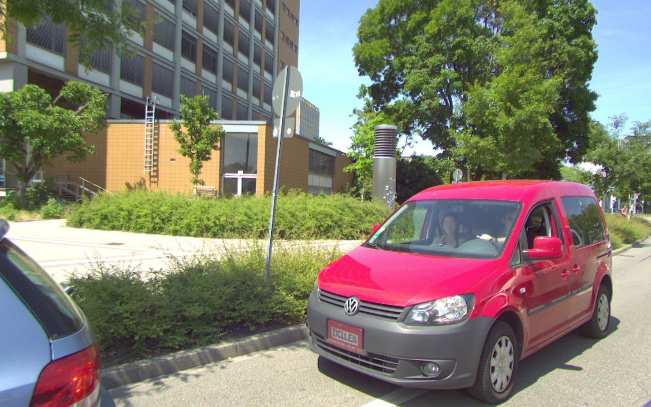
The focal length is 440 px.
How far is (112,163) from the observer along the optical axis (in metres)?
23.6

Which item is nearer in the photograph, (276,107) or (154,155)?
(276,107)

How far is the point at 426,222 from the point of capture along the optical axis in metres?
5.65

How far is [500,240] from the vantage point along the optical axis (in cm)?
417

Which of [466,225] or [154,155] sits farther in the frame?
[154,155]

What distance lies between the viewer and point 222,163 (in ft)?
75.9

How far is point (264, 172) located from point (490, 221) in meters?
17.1

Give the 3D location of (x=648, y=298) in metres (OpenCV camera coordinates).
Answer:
(5.32, 1.52, 7.74)

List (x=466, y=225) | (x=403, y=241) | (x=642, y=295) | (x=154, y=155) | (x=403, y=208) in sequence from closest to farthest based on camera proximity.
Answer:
1. (x=403, y=241)
2. (x=403, y=208)
3. (x=466, y=225)
4. (x=642, y=295)
5. (x=154, y=155)

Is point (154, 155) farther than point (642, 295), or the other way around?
point (154, 155)

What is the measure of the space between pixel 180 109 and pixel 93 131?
244 inches

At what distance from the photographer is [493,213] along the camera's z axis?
6.05 meters

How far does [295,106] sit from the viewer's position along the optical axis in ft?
17.2

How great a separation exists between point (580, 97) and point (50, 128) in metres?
30.3

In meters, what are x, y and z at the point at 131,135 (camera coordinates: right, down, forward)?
(-10.76, -3.63, 23.41)

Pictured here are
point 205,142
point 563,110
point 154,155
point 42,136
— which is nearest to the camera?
point 205,142

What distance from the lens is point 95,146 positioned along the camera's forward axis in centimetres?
2378

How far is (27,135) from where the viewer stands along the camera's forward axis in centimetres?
1811

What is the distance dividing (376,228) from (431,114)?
29.4m

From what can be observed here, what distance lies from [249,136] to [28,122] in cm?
1080

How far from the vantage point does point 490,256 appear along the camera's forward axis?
3.75m

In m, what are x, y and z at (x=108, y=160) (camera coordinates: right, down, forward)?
(-12.20, -2.32, 23.66)

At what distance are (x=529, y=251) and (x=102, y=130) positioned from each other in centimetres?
2481
